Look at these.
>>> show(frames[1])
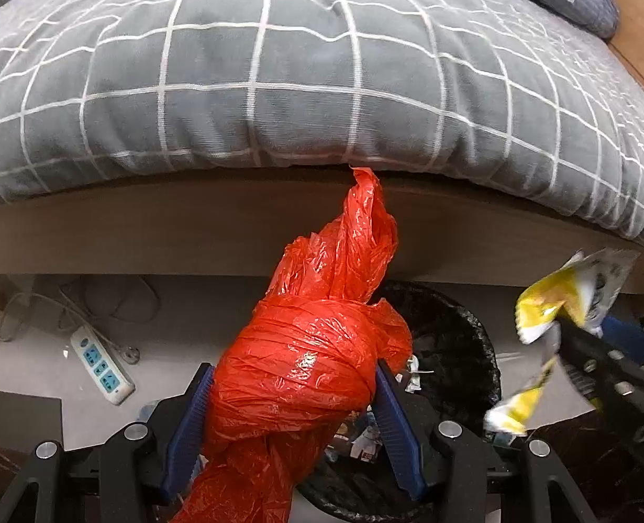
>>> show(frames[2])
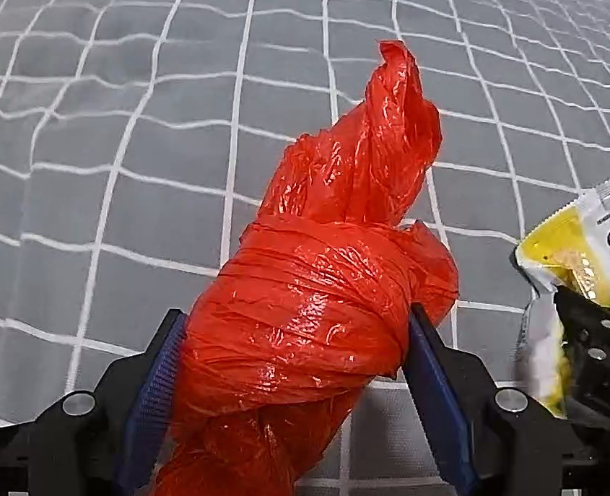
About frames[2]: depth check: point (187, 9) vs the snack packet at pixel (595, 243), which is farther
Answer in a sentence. That would be point (187, 9).
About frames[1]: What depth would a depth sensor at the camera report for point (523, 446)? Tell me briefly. 6 centimetres.
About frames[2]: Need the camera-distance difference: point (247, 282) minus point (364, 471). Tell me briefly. Approximately -4 centimetres.
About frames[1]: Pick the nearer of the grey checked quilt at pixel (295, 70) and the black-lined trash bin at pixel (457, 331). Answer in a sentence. The grey checked quilt is the nearer one.
